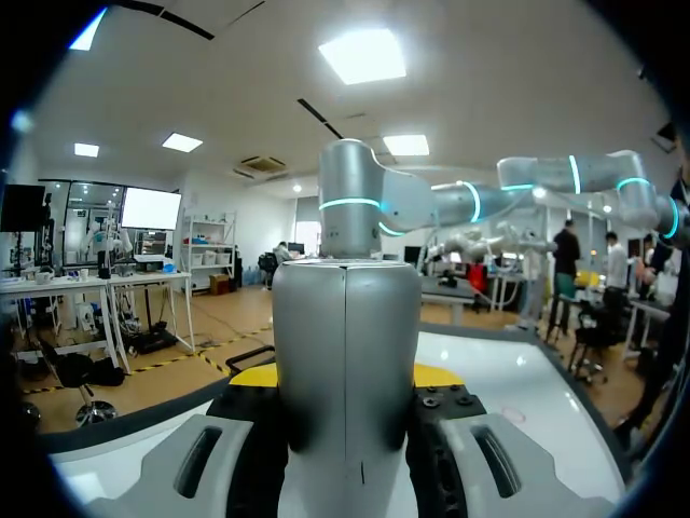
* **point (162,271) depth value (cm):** 144.6
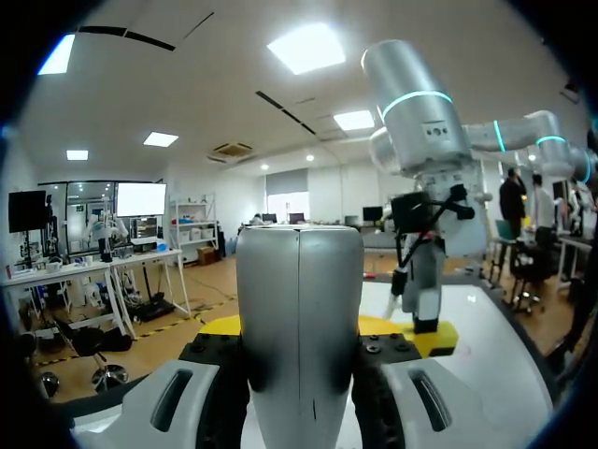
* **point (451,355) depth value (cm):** 22.4
